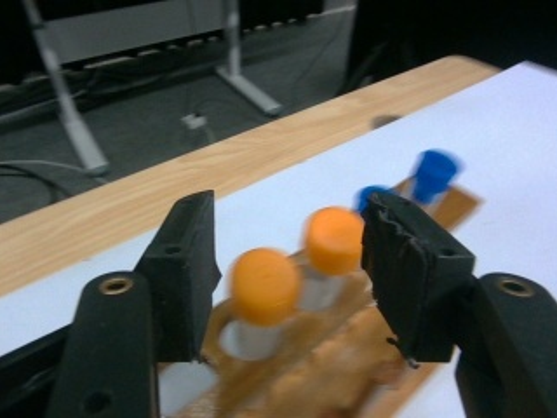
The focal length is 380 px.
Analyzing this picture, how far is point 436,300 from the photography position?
7.4 cm

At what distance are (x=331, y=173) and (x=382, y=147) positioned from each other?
7.1 centimetres

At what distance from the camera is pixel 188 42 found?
80.09 inches

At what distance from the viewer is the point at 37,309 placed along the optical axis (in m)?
0.238

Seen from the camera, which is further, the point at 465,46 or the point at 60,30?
the point at 60,30

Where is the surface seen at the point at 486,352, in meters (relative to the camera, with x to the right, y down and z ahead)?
(0.035, 0.024, 0.065)

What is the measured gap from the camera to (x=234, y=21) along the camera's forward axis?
5.184ft

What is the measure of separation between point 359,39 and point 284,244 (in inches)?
53.58

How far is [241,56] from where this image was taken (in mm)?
2018

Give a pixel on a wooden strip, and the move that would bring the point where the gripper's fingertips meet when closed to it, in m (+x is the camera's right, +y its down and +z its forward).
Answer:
(150, 185), offset (-0.124, -0.030, 0.238)

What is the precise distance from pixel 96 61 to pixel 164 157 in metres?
0.851

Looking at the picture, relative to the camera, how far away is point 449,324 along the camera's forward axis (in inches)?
2.98

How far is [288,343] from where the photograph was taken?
13.6 cm

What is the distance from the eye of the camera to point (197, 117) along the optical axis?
5.037 ft

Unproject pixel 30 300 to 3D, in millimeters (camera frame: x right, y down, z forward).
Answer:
(-168, 62, 245)

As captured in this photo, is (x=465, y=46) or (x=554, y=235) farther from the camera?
(x=465, y=46)

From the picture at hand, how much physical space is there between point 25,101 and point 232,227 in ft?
5.782

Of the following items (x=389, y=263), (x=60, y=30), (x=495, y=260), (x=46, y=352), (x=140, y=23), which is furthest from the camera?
(x=140, y=23)
